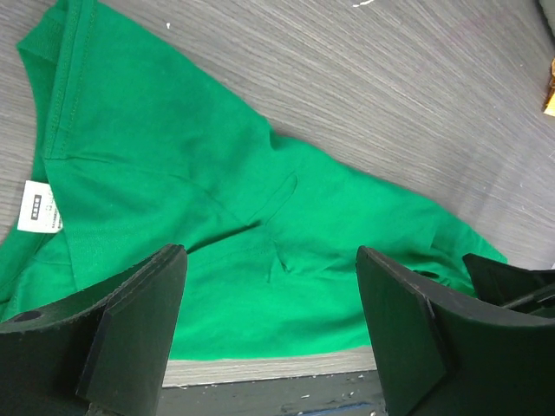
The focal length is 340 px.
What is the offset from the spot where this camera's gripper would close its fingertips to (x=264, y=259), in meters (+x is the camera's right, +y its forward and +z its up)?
(-0.008, 0.122, -0.021)

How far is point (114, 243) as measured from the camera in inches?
9.04

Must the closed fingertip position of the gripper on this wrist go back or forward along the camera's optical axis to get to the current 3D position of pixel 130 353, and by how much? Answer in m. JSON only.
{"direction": "back", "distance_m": 0.059}

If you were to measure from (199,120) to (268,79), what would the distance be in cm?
7.2

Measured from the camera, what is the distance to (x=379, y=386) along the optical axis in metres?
0.50

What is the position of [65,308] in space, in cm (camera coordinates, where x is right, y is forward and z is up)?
(-4.9, 7.7, -2.3)

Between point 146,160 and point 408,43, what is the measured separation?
0.25 meters

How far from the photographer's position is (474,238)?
463 mm

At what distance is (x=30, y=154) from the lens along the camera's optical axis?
0.662 ft

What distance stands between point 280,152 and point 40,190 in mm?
154

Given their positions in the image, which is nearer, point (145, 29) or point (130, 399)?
point (130, 399)

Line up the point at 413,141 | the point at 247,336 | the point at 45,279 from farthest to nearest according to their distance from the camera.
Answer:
1. the point at 413,141
2. the point at 247,336
3. the point at 45,279

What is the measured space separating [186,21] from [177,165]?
0.09 m

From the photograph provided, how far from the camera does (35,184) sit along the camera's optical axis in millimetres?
202

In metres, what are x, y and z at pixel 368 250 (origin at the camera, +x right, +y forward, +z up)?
(0.035, 0.132, -0.016)

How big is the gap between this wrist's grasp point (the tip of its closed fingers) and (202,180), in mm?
108

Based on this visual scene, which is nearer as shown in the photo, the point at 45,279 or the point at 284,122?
the point at 45,279

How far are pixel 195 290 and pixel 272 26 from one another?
209 mm

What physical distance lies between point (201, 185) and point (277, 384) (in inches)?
10.51

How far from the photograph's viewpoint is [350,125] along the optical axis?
1.017 ft

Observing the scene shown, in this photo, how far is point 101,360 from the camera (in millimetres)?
75

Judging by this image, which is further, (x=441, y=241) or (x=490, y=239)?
(x=490, y=239)

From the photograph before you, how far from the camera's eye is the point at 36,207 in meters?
0.20

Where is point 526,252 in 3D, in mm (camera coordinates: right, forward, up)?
(436, 591, -75)

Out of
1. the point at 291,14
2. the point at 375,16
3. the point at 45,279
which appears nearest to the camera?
the point at 45,279

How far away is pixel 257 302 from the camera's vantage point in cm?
32.0

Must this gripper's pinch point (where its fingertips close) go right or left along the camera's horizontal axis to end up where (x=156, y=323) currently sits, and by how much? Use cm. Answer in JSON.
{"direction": "left", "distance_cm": 3.6}
